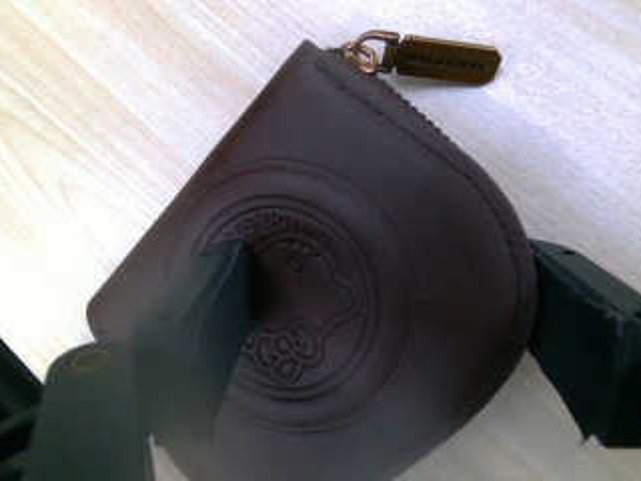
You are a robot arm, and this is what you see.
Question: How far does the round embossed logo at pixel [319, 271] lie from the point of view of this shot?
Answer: 9.8 centimetres or so.

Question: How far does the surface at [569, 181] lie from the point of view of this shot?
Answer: 10.1 centimetres or so.

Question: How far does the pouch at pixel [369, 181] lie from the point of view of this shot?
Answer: 9.2 centimetres or so.

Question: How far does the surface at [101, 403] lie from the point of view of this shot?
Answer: 5.7 centimetres or so.

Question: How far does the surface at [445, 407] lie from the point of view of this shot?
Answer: 9.2 centimetres or so.

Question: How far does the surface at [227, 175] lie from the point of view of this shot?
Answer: 10.6 centimetres or so.

